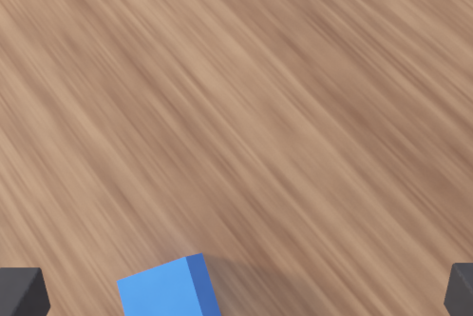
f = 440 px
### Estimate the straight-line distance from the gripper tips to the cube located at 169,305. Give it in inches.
Approximately 4.3 in

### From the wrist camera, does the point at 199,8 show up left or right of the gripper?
Left

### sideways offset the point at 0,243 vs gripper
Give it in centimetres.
Left: 13.4 cm

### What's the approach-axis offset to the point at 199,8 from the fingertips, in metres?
Approximately 0.193 m

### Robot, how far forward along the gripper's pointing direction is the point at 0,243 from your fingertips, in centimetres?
Approximately 12.4 cm

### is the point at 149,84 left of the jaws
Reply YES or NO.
YES

